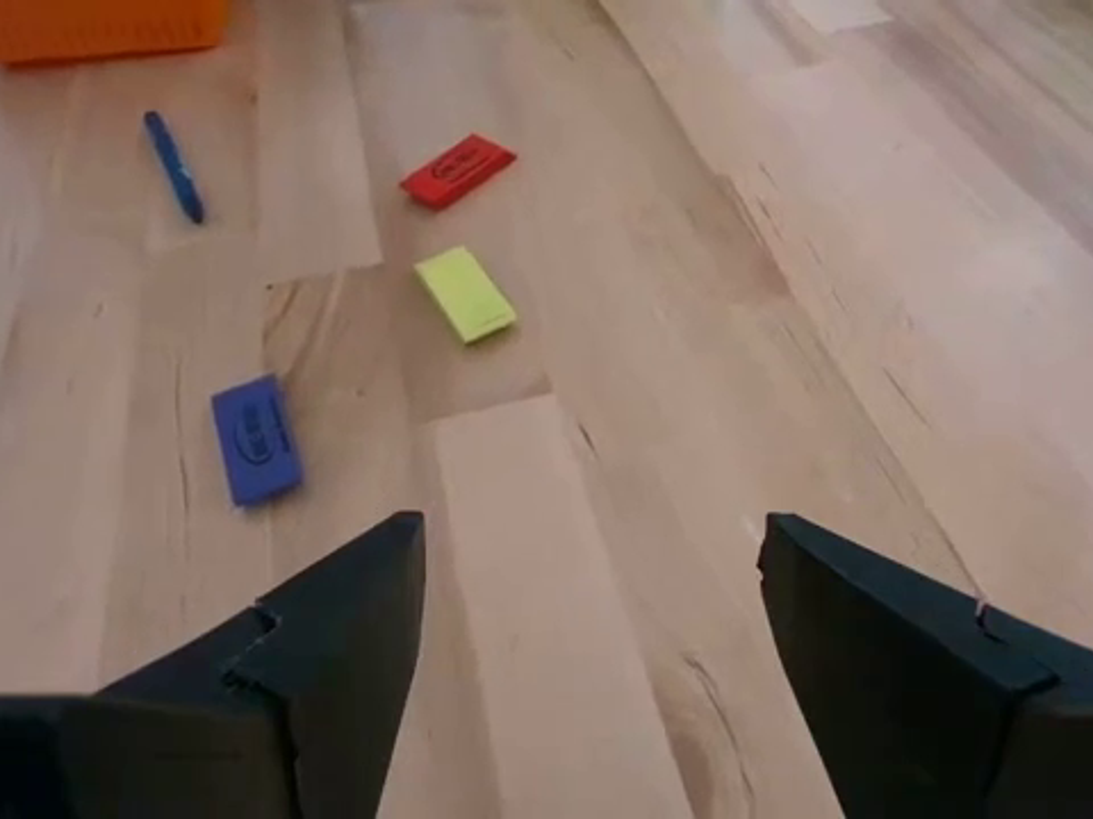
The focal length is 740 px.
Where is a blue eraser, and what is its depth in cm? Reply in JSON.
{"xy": [260, 465], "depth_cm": 22.1}
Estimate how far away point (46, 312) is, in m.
0.275
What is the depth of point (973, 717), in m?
0.064
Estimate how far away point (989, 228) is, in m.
0.276
